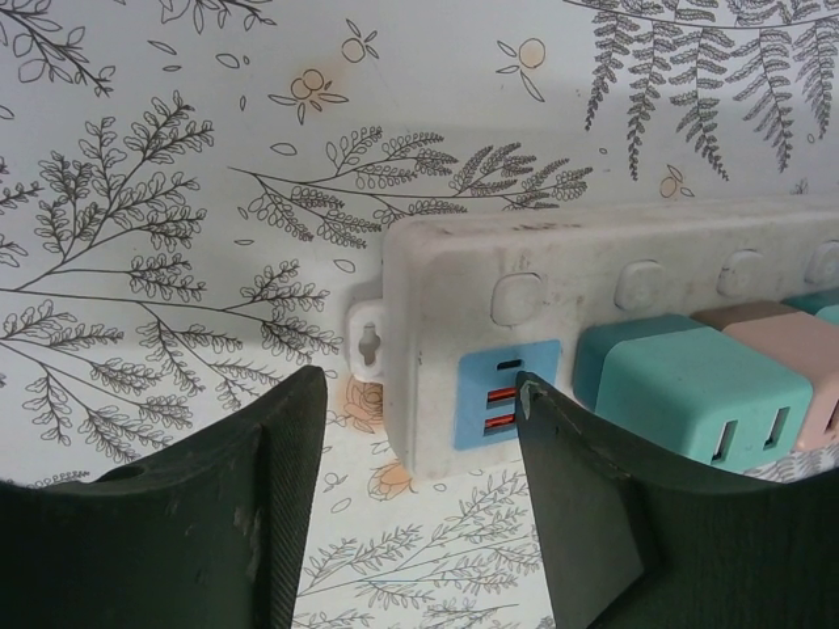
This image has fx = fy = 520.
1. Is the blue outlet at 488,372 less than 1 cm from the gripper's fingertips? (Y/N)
N
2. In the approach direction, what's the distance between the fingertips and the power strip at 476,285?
12 mm
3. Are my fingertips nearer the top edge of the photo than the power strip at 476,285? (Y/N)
N
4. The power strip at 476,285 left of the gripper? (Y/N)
N
